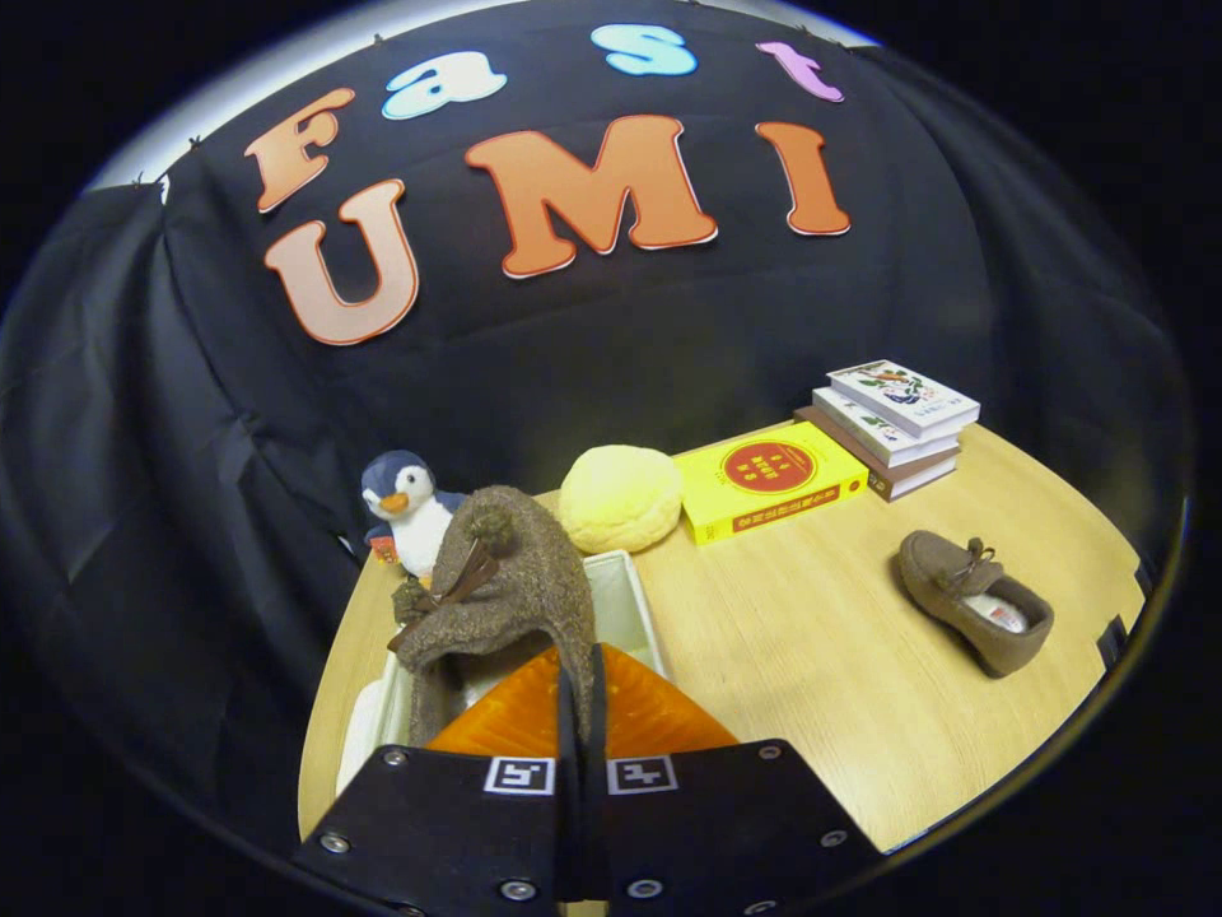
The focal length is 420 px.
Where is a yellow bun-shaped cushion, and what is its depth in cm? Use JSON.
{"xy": [625, 482], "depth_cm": 47.3}
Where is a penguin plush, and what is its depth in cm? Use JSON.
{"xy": [415, 507], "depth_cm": 52.8}
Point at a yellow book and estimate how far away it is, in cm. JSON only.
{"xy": [766, 475], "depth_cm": 52.7}
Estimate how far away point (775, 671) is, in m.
0.306
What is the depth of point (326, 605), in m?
0.843
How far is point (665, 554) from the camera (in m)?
0.502
